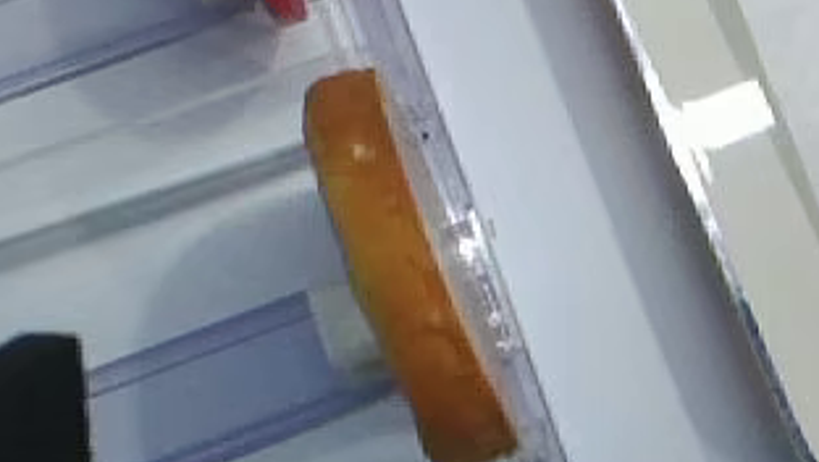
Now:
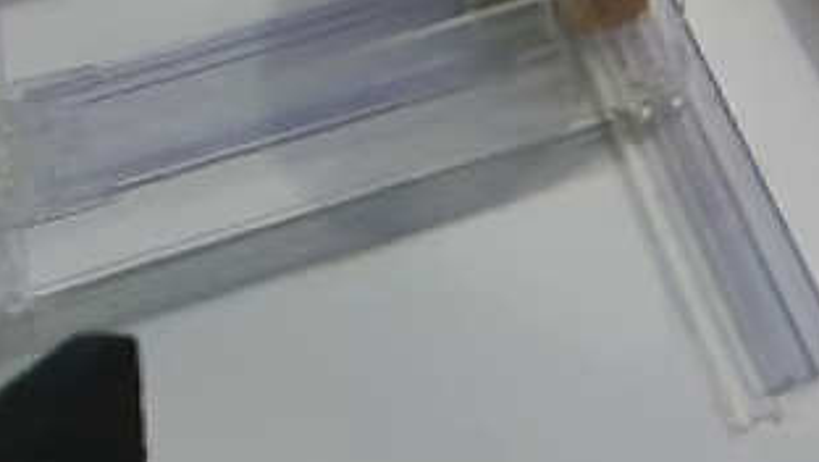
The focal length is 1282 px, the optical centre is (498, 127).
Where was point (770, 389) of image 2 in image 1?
out of view
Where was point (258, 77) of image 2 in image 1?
[133, 412]
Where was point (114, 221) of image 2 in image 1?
out of view
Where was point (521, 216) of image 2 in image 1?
out of view
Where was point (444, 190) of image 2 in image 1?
out of view
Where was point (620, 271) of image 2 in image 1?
out of view
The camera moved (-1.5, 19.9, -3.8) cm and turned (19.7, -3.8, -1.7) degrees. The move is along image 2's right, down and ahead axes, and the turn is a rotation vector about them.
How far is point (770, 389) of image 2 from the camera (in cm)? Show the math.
Same point in image 1: out of view, so can't triangulate
Depth by eye ≈ 28.4 cm
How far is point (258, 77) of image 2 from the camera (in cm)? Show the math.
Same point in image 1: (133, 412)
Lens distortion: small
Without the rotation = (133, 412) rotated by (-19.7, 3.8, 1.7) degrees = (160, 912)
Shift in y = 912 - 77 = 835 px
Pixels from centre = 912 - 127 = 785 px
Depth = (focal length · move down - pixels from centre · move ahead) / shift = (1282 · 19.9 - 785 · (-3.8)) / 835 = (25511.8 - (-2983)) / 835 = 28494.8 / 835 = 34.1 cm
